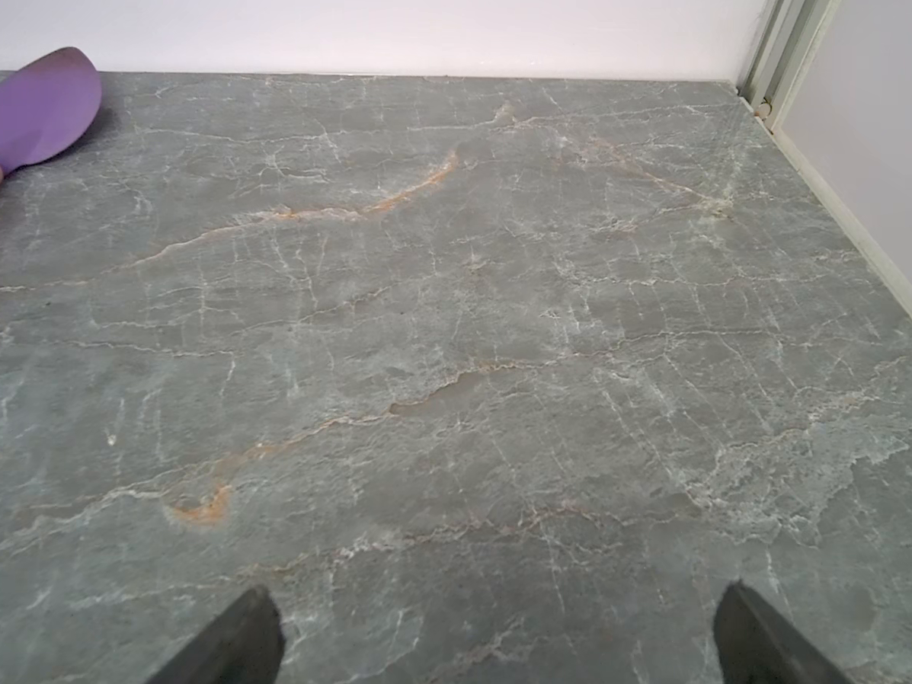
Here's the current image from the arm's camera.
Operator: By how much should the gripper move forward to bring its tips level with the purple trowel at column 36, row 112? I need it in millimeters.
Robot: 248 mm
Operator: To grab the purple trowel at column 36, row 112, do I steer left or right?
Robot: left
